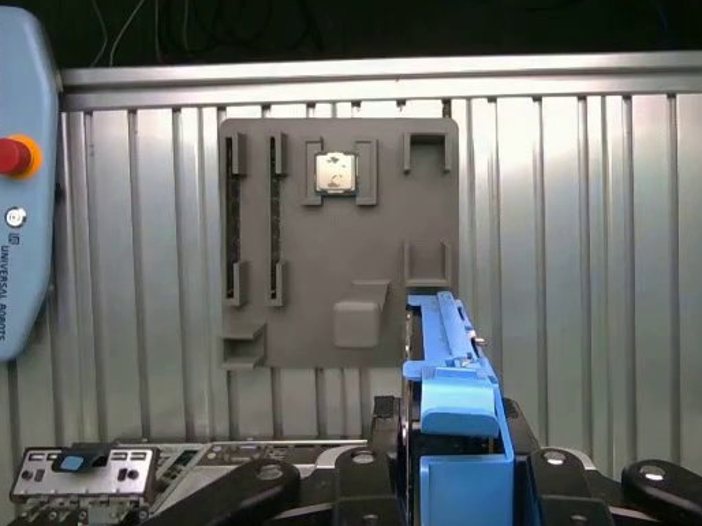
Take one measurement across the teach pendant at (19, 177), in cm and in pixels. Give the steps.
Physical size ≈ 28.7 cm
Opposite edges: (19, 8), (19, 353)
Apparent size = 353 − 8 = 345 px
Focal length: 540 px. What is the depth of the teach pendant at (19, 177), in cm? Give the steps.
Distance = focal length × physical size ÷ apparent size = 540 × 28.7 ÷ 345 = 44.9 cm
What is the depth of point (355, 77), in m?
0.48
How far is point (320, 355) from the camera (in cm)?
47.6
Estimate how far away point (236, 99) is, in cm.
47.6
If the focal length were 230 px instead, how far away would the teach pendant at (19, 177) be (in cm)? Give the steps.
Distance = focal length × physical size ÷ apparent size = 230 × 28.7 ÷ 345 = 19.1 cm
